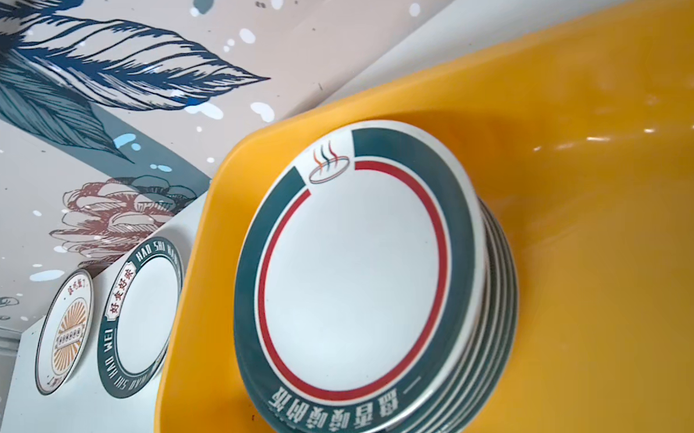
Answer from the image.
depth of the spot at 368,407 ... 20.1 cm
the spot at 600,281 or the spot at 689,394 in front ... The spot at 689,394
closer to viewer the spot at 95,362 vs the spot at 585,241 ... The spot at 585,241
the spot at 600,281 / the spot at 585,241 distance ... 2.0 cm
sensor-to-spot at 210,156 distance ... 44.4 cm
depth of the spot at 246,368 ... 25.5 cm
